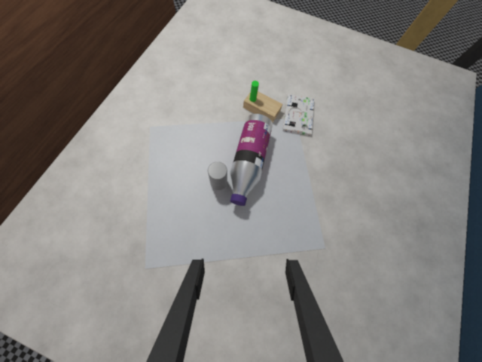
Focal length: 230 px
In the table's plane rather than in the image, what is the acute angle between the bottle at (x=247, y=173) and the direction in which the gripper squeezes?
76 degrees
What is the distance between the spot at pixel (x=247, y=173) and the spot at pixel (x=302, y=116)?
218 mm
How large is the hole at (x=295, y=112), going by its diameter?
32 mm
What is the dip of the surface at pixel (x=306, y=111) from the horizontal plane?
0 degrees
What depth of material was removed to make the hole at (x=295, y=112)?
4 mm
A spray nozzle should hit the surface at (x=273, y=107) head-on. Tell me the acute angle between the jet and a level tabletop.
89 degrees
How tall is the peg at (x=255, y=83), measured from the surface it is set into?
48 mm
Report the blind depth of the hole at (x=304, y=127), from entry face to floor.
8 mm
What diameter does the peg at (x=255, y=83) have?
16 mm
